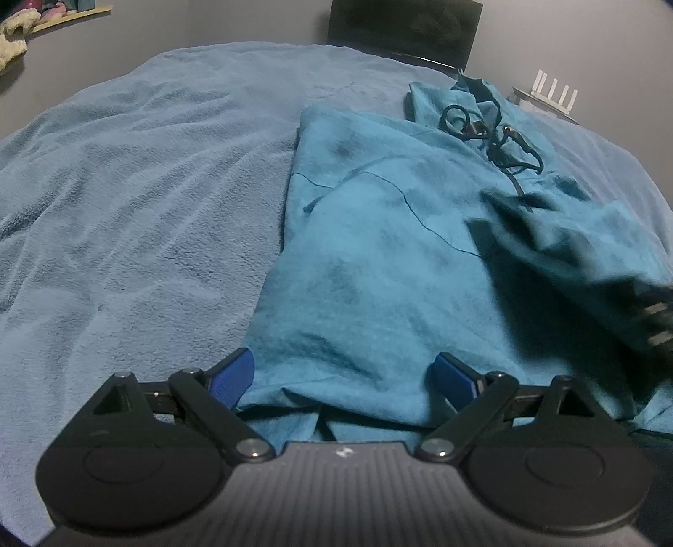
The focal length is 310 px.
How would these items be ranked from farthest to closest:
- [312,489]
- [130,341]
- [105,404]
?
[130,341]
[105,404]
[312,489]

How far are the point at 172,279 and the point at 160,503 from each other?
6.65 inches

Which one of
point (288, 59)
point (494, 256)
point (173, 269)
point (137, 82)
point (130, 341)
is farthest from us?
point (288, 59)

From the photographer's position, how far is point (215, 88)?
435 millimetres

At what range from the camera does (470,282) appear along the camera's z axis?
24.8 centimetres

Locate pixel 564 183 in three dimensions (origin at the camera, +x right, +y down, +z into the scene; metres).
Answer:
(0.375, -0.172, 0.424)

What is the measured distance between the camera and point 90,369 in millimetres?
136

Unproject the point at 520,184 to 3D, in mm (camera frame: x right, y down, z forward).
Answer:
(261, -147, 401)

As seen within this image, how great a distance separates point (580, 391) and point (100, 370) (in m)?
0.227

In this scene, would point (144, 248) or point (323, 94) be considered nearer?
point (144, 248)

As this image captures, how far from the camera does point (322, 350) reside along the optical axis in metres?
0.154

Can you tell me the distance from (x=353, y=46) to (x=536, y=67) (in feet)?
3.498

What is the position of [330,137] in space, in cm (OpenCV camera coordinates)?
(-1.5, -15.0, 30.0)

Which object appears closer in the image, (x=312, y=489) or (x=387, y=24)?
(x=312, y=489)

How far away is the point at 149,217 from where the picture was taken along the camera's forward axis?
21.1 centimetres

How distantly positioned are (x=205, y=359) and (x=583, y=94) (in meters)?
2.201

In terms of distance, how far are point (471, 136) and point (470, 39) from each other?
4.489 ft

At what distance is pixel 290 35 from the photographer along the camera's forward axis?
142.0 centimetres

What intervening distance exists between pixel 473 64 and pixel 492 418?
75.65 inches

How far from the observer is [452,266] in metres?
0.253

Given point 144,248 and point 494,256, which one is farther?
point 494,256

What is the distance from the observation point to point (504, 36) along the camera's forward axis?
46.19 inches

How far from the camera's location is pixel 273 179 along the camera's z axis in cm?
25.5
